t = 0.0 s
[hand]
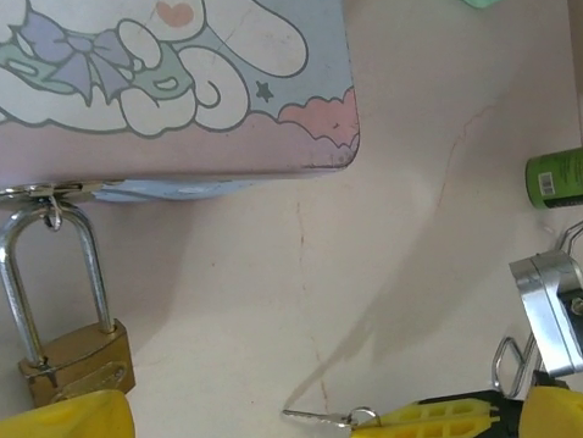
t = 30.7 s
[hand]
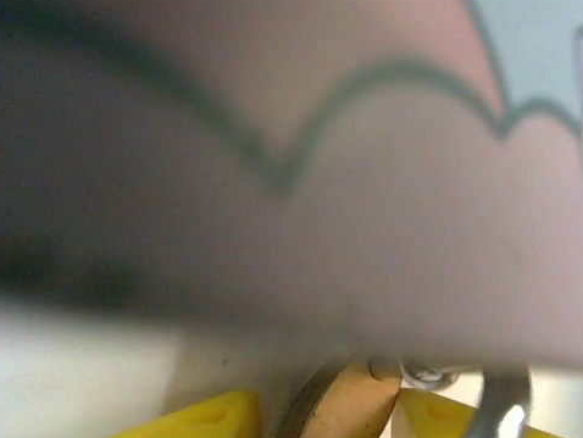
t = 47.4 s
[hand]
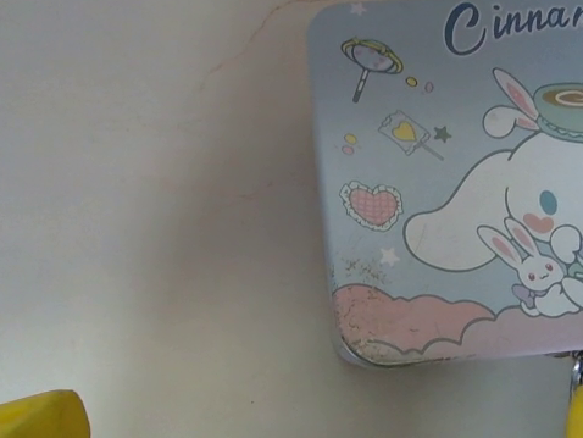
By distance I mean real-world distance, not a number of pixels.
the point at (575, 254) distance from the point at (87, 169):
214 mm
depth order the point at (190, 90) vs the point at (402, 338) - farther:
the point at (190, 90)
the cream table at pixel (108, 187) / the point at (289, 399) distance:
132 mm
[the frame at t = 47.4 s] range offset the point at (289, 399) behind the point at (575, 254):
59 mm
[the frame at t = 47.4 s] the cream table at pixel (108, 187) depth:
237 mm
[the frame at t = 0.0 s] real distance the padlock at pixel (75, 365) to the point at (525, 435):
120 mm
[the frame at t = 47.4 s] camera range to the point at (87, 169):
240 mm
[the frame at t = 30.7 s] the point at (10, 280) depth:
76 mm
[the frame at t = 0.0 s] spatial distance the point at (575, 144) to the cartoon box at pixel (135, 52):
547 mm
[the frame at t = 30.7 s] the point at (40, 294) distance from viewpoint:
78 mm
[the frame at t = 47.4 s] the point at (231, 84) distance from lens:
253 mm
